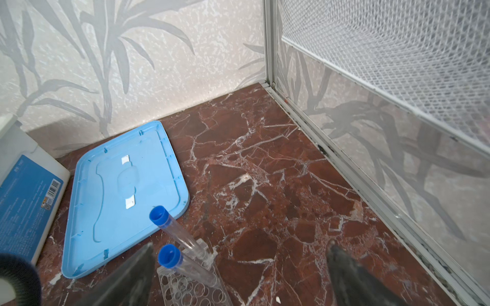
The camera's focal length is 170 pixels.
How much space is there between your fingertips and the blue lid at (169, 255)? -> 8 centimeters
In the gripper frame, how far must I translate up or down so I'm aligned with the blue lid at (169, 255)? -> 5 centimeters down
